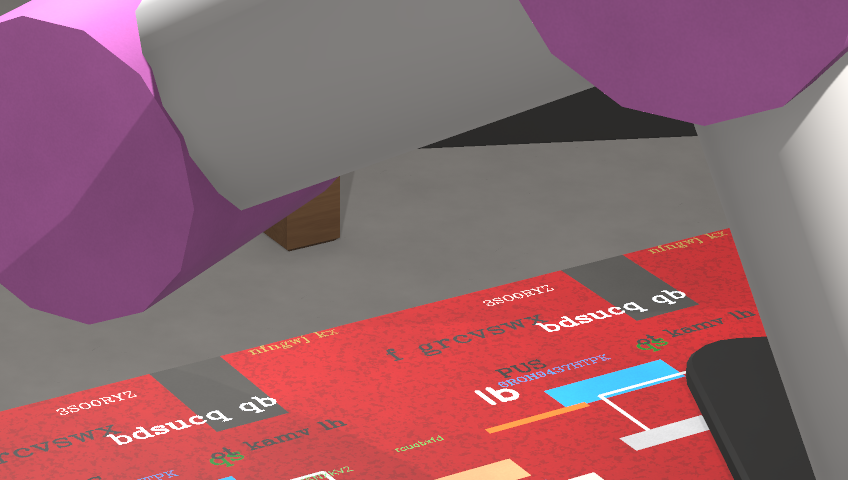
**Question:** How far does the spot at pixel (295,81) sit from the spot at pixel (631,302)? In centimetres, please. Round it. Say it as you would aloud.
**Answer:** forty-seven centimetres

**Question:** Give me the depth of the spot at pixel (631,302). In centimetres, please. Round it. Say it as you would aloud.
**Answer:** one hundred forty-three centimetres

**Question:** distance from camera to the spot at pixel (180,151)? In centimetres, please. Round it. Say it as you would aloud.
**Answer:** one hundred four centimetres

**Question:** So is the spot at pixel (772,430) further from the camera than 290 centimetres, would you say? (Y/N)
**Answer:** N

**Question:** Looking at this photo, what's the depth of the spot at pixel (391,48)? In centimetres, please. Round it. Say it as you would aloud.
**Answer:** ninety-five centimetres

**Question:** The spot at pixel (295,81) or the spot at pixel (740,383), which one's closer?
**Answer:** the spot at pixel (295,81)

